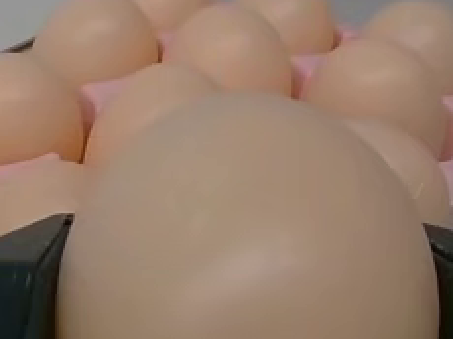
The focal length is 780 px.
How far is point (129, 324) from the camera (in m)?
0.08
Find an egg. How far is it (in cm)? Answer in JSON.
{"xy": [247, 286], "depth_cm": 7.3}
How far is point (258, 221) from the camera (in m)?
0.07
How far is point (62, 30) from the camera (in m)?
0.23
